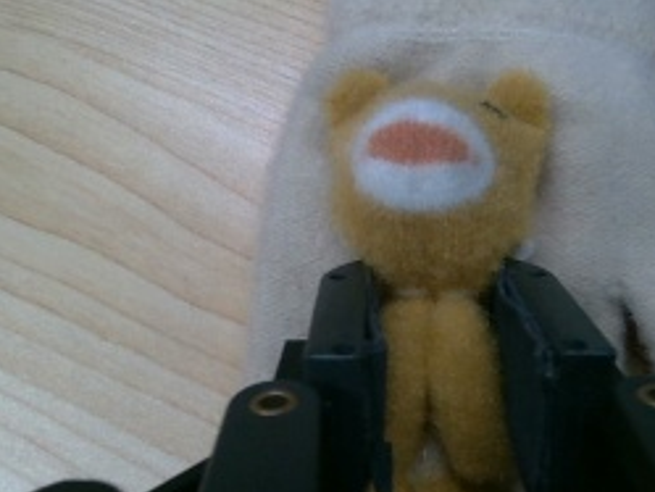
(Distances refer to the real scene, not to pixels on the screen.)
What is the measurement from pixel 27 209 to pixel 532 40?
119 mm

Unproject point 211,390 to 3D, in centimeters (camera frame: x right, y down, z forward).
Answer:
(-2.3, 2.9, 11.6)

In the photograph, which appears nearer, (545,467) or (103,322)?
(545,467)

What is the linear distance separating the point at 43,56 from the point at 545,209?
0.130m

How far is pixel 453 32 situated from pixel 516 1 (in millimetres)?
16

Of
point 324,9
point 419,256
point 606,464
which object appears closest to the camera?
point 606,464

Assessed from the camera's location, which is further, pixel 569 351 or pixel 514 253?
pixel 514 253

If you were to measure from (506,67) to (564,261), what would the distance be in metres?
0.047

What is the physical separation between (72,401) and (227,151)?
6.2 cm

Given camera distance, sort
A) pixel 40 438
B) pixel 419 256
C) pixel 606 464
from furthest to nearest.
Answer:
1. pixel 40 438
2. pixel 419 256
3. pixel 606 464

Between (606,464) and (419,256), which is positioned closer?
(606,464)

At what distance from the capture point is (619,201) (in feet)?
0.323

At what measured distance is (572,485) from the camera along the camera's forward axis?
0.226 feet

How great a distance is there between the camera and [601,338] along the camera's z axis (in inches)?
2.69

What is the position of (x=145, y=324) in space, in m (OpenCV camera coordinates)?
(-0.037, 0.017, 0.123)

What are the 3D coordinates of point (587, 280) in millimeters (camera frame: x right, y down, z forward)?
(42, 5, 89)

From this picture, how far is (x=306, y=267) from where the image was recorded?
3.83 inches

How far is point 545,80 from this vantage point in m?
0.108

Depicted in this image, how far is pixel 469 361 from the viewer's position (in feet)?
0.279

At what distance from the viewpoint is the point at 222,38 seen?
147 millimetres

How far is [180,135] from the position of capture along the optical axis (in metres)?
0.138

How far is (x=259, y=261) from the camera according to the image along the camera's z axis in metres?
0.122

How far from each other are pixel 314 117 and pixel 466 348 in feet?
0.162
